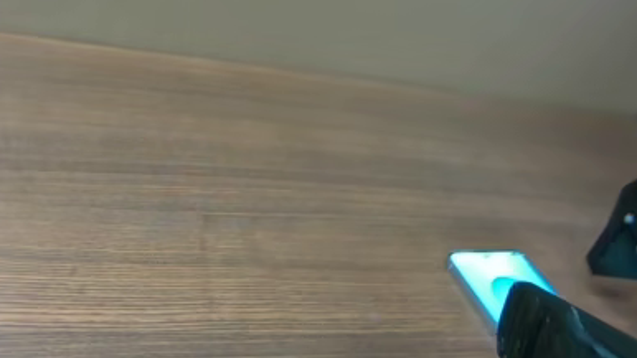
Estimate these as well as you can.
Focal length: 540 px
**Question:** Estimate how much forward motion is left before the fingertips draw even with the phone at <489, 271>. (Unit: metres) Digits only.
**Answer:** 0.230

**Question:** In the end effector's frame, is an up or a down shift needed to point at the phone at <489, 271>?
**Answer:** down

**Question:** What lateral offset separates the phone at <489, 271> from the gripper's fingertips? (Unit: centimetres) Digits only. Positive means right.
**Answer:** 17.5

